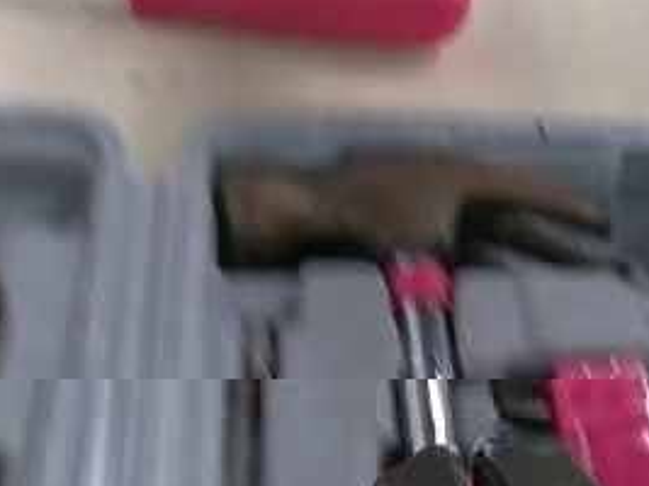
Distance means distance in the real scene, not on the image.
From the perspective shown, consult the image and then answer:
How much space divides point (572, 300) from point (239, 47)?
0.407 ft

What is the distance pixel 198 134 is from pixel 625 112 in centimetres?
11.6

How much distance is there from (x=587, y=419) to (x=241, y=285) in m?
0.06

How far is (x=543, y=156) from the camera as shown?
0.20m

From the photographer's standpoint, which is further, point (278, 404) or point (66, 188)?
point (66, 188)

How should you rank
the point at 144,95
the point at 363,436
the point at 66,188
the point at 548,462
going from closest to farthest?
the point at 548,462 → the point at 363,436 → the point at 66,188 → the point at 144,95

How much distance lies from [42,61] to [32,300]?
0.350ft

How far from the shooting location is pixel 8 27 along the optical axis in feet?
0.84

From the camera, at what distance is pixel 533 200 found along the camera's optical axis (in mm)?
183

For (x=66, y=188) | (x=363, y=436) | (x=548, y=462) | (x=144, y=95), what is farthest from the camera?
(x=144, y=95)

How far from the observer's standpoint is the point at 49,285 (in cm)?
15.9

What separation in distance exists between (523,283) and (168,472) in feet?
0.24

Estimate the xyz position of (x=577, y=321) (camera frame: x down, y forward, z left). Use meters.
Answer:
(0.014, 0.165, -0.044)

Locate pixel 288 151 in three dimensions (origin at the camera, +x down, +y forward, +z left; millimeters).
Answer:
(-17, 190, 7)

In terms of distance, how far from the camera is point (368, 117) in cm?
19.4

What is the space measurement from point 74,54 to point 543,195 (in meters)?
0.13

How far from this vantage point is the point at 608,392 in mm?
152

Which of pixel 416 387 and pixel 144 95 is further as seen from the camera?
pixel 144 95

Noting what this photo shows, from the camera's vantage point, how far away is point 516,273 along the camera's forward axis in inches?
6.82

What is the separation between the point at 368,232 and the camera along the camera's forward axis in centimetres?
17.6

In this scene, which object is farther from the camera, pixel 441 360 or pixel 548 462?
pixel 441 360

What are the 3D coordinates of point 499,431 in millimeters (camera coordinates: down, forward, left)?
(30, 149, -28)

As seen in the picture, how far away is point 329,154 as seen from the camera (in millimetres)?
191
